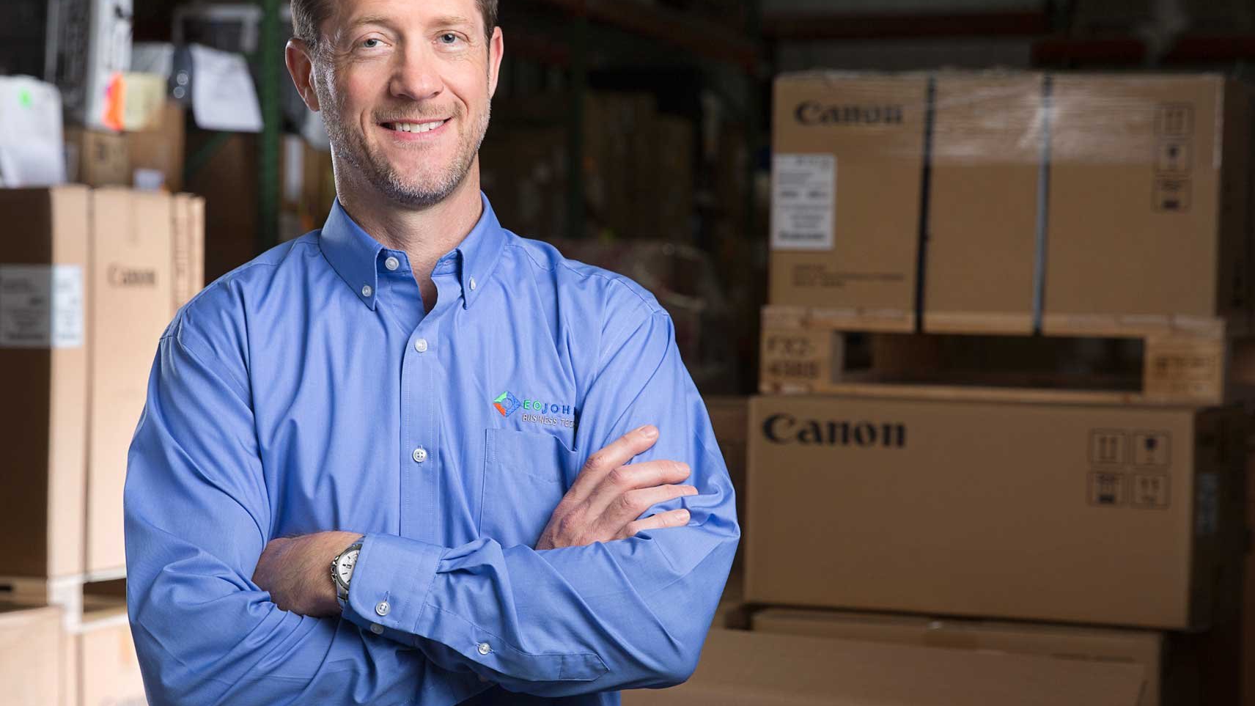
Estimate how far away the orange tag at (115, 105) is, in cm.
409.0
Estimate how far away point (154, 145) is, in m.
4.246
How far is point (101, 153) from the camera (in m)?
4.043
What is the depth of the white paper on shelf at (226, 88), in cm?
472.3
